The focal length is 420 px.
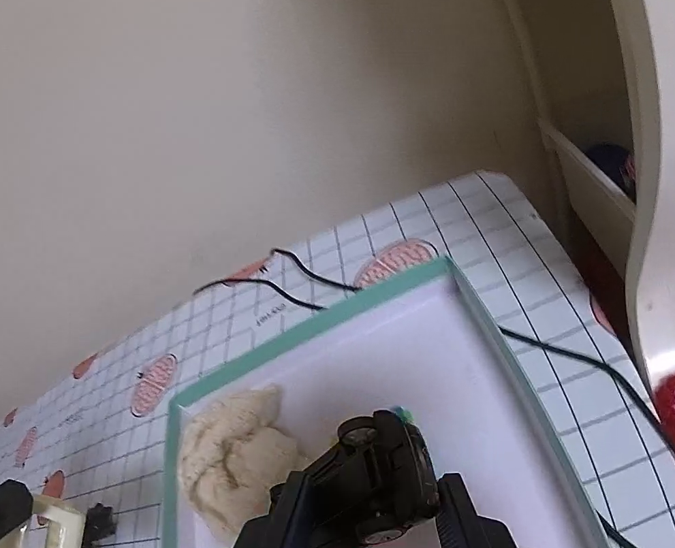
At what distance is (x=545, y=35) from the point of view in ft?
1.11

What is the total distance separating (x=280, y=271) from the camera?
0.41 meters

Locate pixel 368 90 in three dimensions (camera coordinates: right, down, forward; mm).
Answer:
(28, -193, 407)

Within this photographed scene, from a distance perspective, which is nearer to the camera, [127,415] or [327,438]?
[327,438]

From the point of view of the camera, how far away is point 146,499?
11.08 inches

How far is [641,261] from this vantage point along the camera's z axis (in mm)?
166

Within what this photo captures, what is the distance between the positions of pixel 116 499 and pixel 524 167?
1.804 ft

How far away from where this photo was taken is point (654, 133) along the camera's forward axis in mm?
119

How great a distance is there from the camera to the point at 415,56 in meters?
0.38

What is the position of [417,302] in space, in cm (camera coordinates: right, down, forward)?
(5.4, 1.9, 28.0)

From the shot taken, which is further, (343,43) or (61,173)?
(61,173)

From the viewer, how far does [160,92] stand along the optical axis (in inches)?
15.49

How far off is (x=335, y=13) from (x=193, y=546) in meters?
0.46

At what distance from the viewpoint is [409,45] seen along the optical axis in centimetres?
37.7

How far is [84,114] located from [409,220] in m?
0.38

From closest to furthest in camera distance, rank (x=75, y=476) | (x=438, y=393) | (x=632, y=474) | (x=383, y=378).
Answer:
(x=632, y=474) → (x=438, y=393) → (x=383, y=378) → (x=75, y=476)

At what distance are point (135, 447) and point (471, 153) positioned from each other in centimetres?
46.1

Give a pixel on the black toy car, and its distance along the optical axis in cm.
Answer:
(375, 478), 9.6 cm
